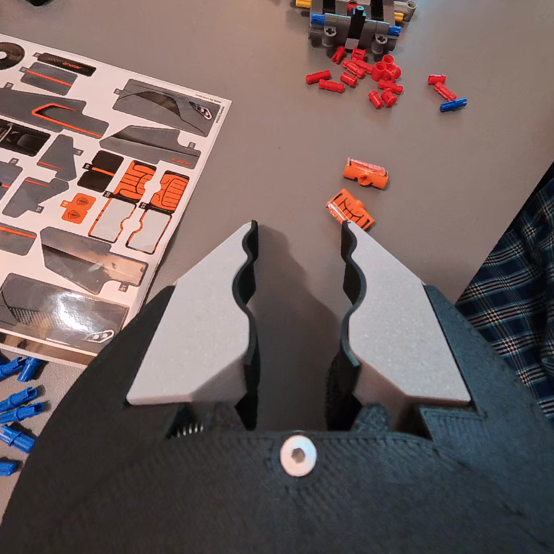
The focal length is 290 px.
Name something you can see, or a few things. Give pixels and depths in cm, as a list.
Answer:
- sticker sheet (66, 193): 15.6 cm

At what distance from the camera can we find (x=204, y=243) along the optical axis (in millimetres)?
155

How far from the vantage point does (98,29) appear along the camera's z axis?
7.04 inches

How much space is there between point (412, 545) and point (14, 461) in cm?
16.5

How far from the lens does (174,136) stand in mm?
166

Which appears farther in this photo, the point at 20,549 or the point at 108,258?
the point at 108,258

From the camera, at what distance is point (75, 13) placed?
0.18 meters

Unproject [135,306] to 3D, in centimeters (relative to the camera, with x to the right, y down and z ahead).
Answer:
(-6.7, 1.3, 14.8)

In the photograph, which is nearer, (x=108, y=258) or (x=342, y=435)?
(x=342, y=435)

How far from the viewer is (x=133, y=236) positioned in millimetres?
153

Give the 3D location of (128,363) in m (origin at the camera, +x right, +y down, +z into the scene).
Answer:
(-0.035, 0.020, 0.074)

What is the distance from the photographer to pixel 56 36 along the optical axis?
178 mm

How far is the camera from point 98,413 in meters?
0.07

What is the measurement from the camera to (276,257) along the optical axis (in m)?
0.15

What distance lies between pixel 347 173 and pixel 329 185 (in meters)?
0.01

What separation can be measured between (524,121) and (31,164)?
11.41 inches

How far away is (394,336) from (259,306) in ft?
0.28

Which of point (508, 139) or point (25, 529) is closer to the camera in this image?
point (25, 529)
